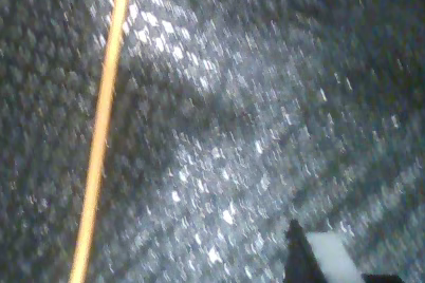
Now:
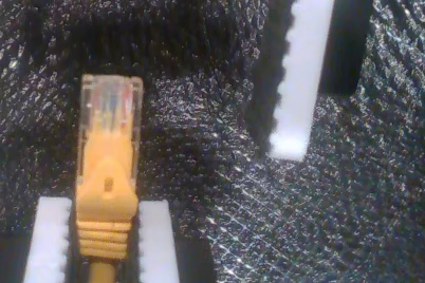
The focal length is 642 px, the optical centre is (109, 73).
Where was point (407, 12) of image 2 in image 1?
out of view
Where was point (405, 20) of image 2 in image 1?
out of view
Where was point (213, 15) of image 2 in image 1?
out of view
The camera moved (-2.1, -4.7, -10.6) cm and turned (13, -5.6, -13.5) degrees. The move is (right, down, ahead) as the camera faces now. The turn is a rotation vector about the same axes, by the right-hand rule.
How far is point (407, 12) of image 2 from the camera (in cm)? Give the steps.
In image 1: out of view, so can't triangulate
Depth ≈ 40.5 cm
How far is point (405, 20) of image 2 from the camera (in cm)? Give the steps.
In image 1: out of view, so can't triangulate
Depth ≈ 40.5 cm
